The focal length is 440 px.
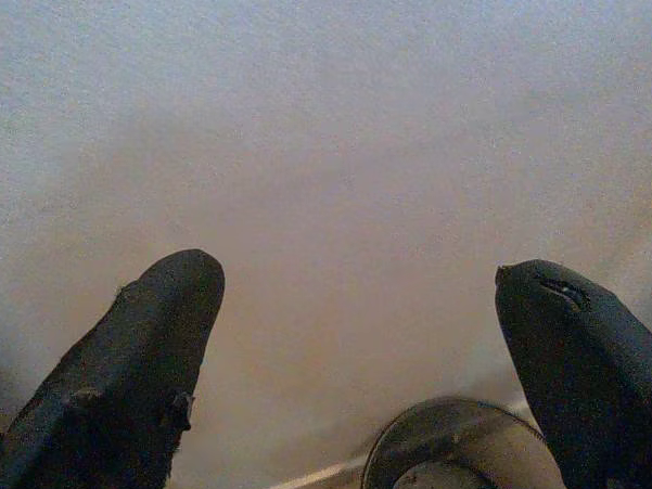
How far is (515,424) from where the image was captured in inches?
24.47

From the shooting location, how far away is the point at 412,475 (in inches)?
28.23

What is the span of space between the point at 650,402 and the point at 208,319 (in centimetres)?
7.6

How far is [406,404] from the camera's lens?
517mm

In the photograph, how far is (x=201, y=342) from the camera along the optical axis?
88 millimetres

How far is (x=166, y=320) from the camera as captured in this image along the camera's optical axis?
72mm

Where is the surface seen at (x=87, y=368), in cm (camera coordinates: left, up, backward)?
(3.4, -1.7, -6.2)

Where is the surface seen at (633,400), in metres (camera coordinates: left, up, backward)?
(-0.043, -0.022, -0.061)

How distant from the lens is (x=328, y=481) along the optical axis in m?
0.701

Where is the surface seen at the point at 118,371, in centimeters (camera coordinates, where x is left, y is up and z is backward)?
(2.9, -1.8, -6.1)

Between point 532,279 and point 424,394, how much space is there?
0.455 meters

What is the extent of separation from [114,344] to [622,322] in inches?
3.11

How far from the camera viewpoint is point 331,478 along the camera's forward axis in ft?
2.286

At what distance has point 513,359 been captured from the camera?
9.4 cm

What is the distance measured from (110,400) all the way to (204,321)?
0.031 meters

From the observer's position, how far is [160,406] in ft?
0.228

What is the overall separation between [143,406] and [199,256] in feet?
0.123

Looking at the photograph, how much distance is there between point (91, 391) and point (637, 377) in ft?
0.245
